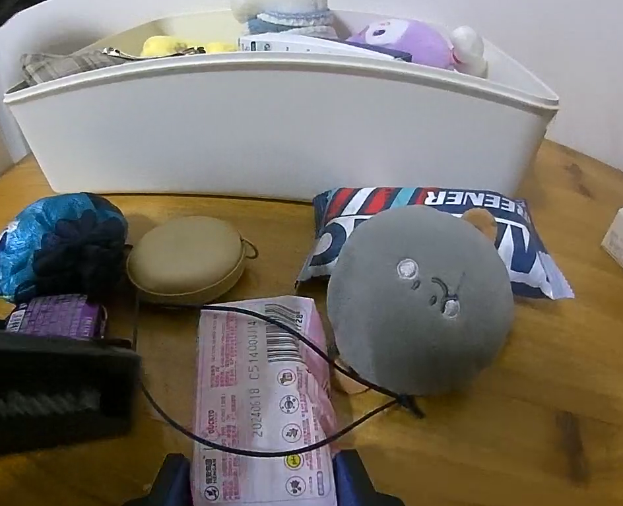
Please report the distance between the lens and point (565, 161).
32.6 centimeters from the camera.
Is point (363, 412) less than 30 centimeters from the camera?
yes
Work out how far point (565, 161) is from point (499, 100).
It's about 21.3 centimeters.
